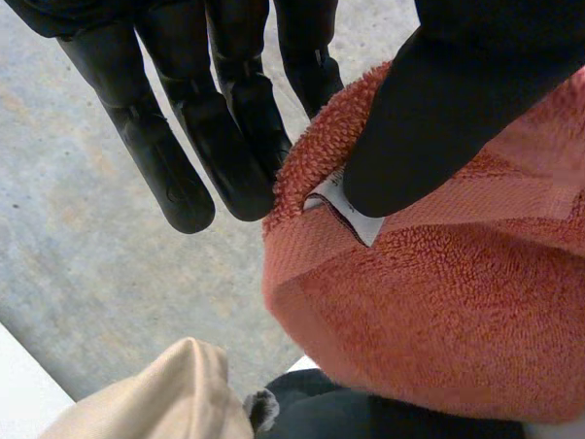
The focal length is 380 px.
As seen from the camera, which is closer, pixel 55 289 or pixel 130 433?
pixel 130 433

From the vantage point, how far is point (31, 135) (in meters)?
0.569

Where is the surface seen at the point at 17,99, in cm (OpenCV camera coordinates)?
(-41.5, -18.1, 56.6)

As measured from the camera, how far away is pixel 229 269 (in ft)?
1.999

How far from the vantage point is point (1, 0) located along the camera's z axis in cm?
56.3

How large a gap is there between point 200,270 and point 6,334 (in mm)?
290

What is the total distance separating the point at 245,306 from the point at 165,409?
392 mm

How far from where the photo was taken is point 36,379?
54.3 cm

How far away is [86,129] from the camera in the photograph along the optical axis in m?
0.580

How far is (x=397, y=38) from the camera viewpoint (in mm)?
645

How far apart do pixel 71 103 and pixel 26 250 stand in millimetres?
233

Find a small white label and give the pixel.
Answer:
(353, 213)

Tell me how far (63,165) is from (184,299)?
27.6cm

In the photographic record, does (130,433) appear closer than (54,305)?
Yes

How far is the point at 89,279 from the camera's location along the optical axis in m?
0.582

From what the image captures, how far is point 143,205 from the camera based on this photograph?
0.591 metres

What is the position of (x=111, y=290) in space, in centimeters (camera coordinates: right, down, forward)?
(-28.1, 11.1, 58.6)

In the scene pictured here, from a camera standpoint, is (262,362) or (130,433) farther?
(262,362)
